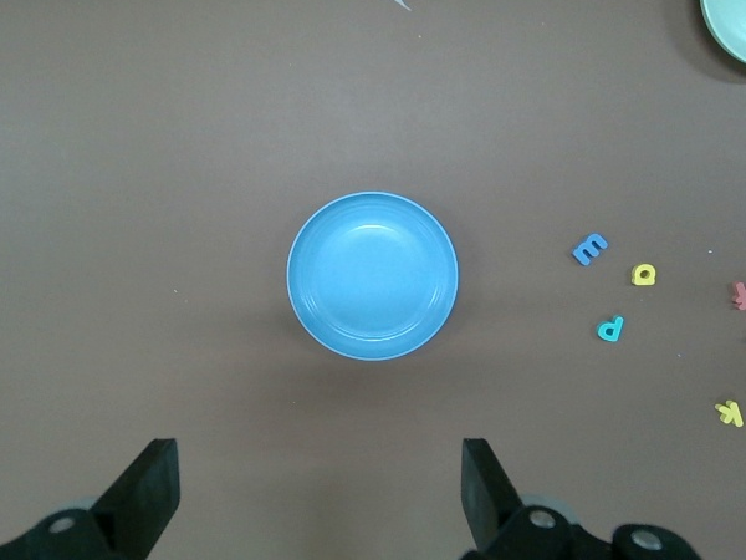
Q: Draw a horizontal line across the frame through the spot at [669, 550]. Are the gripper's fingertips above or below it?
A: above
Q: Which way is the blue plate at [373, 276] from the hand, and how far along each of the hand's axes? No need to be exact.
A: 4 centimetres to the right / 1 centimetre up / 41 centimetres forward
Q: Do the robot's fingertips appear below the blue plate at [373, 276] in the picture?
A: yes
